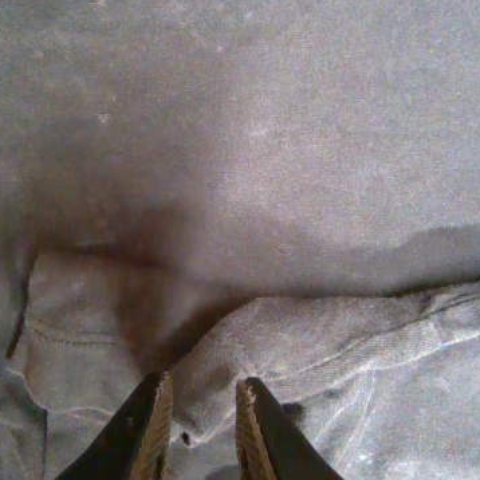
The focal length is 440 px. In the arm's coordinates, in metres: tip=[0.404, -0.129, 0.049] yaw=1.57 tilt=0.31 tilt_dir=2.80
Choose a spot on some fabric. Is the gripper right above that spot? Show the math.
Fabric: pixel (122, 165)
Spot straight below the gripper: (186, 313)
Error right in the image ~ -0.020 m
Error up in the image ~ 0.049 m
Image right, in the arm's axes = (cos(yaw), sin(yaw)) = (cos(1.57), sin(1.57)) = (0.001, 1.000)
Image up, in the arm's axes = (-sin(yaw), cos(yaw)) = (-1.000, 0.001)
Move = error right * image right + error up * image up = -0.020 * (0.001, 1.000) + 0.049 * (-1.000, 0.001) = (-0.049, -0.020) m
New position = tip + move = (0.404, -0.129) + (-0.049, -0.020) = (0.355, -0.149) m
Length of the move = sqrt((-0.049)**2 + (-0.020)**2) = 0.053 m
Lined up (within 0.02 m)? 0.053 >= 0.02, so no
